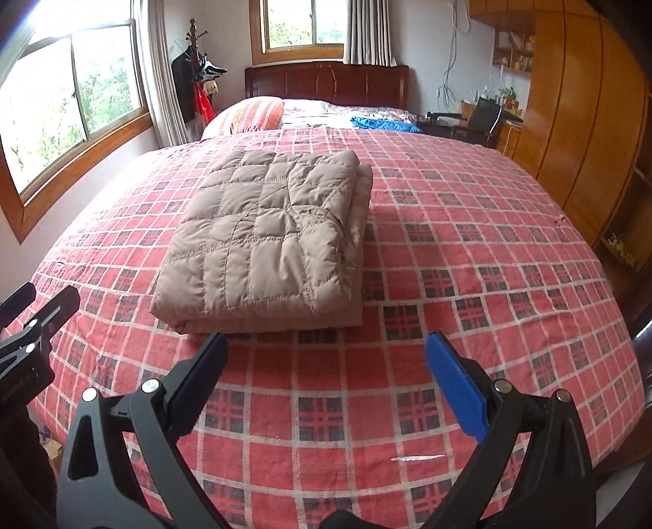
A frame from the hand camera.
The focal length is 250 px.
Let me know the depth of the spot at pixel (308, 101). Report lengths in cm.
216cm
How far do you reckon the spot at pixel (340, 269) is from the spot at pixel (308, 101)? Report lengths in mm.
2606mm
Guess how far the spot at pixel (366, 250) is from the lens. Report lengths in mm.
356mm
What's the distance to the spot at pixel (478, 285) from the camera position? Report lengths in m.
0.31m
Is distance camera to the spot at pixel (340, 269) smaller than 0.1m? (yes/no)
no
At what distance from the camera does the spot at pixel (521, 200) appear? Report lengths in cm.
47cm
